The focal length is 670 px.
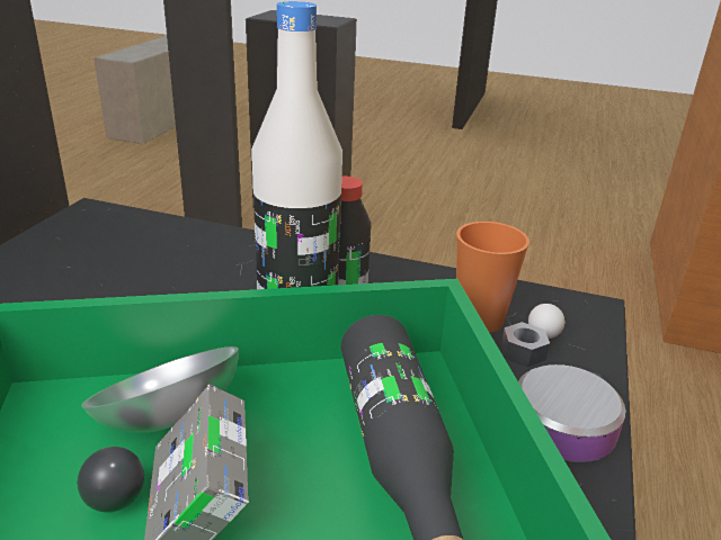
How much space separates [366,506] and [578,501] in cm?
14.9

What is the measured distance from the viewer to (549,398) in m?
0.53

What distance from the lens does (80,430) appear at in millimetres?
519

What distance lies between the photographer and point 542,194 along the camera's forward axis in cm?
282.8

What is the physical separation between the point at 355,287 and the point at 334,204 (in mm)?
76

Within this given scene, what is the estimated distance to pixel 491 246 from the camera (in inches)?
26.51

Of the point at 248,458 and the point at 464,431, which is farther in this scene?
the point at 464,431

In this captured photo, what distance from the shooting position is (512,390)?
1.545 feet

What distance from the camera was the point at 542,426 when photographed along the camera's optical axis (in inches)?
17.34

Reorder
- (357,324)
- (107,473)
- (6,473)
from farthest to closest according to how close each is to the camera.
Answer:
(357,324)
(6,473)
(107,473)

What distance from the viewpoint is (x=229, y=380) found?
498mm

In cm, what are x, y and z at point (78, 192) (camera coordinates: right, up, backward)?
(-111.6, 30.5, -263.5)

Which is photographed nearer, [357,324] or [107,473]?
[107,473]

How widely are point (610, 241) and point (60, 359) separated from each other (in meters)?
2.24

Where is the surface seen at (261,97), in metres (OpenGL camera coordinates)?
(-0.347, 0.609, -2.348)

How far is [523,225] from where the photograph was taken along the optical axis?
2548 mm

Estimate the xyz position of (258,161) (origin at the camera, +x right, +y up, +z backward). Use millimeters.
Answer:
(-82, 88, -539)

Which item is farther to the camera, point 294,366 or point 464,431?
point 294,366

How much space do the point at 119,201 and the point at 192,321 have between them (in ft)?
7.17

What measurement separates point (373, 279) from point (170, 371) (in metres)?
0.27

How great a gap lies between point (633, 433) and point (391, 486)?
1.32m

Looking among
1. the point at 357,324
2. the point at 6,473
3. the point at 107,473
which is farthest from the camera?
the point at 357,324

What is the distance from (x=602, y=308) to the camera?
2.336ft
